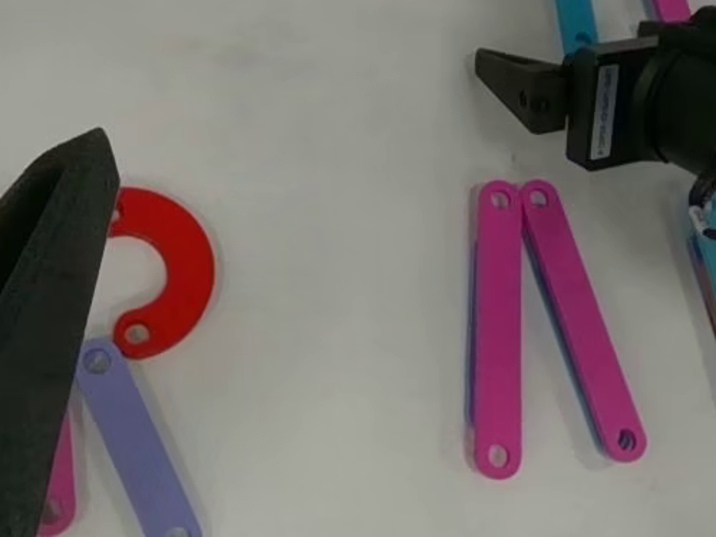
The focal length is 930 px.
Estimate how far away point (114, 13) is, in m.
0.40
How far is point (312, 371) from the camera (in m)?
0.37
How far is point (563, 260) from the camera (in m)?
0.41
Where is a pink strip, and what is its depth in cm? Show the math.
Location: (544, 213)
Opposite edges: (532, 180), (629, 460)
Size in the image = √((629 - 532)² + (460 - 180)²) = 296 px
Real size ≈ 13.0 cm
Depth = focal length · real size / size in the image = 930 · 13.0 / 296 = 40.8 cm
